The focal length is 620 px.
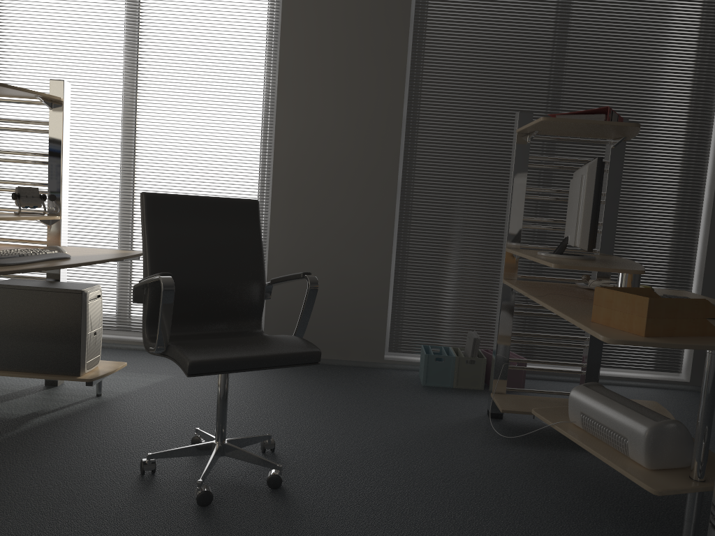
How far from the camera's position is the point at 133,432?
2700 millimetres

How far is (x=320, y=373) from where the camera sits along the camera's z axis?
3.82 meters

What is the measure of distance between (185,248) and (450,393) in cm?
186

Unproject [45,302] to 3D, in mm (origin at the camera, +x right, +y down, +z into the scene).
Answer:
(-1486, 164, 2945)

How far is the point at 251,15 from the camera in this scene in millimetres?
4028

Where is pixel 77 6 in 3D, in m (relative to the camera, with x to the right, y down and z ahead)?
(-1.82, -1.71, 4.04)

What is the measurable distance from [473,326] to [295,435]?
5.64 ft

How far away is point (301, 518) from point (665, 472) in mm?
1187

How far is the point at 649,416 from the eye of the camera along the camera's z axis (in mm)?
2043

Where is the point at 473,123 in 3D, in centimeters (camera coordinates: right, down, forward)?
(74, -92, 396)

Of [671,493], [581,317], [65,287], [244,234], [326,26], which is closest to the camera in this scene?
[671,493]

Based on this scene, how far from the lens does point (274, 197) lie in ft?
13.0

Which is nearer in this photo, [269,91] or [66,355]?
[66,355]

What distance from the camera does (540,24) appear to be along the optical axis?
389 centimetres

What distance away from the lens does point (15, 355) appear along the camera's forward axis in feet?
9.76

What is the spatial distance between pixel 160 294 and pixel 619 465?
5.63 ft

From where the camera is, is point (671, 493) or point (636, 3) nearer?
point (671, 493)

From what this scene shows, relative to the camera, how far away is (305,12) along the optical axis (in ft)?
12.6

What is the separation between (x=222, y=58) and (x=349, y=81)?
0.88 m

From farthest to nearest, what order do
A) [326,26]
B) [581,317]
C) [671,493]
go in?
[326,26] > [581,317] > [671,493]

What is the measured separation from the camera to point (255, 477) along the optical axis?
2.35 m

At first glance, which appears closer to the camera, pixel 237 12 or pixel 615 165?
pixel 615 165

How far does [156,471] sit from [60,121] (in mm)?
1826
